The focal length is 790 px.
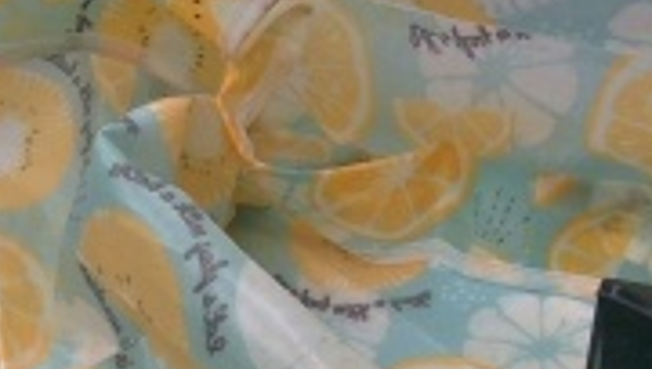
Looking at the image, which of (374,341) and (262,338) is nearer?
(262,338)

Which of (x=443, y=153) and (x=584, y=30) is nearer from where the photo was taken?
(x=584, y=30)

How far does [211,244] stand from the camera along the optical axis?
0.16 metres

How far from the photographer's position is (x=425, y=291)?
23.5 cm

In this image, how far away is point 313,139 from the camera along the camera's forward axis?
0.23m

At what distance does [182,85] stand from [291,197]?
0.04m

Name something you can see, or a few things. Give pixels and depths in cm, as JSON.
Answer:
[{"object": "bag", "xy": [396, 200], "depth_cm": 23.7}]

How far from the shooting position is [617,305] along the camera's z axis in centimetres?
9.5

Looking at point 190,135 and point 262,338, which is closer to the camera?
point 262,338

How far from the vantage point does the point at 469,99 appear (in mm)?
217

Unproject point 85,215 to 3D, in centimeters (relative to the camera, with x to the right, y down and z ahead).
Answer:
(-5.6, 0.7, 17.8)

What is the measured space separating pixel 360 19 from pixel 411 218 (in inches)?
2.46

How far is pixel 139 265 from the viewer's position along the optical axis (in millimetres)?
164

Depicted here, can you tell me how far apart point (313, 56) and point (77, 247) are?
0.08 meters

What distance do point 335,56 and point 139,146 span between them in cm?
6.4

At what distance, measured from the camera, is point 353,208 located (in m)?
0.24

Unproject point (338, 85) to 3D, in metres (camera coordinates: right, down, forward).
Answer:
(0.003, -0.027, 0.225)

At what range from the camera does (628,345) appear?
0.305 ft
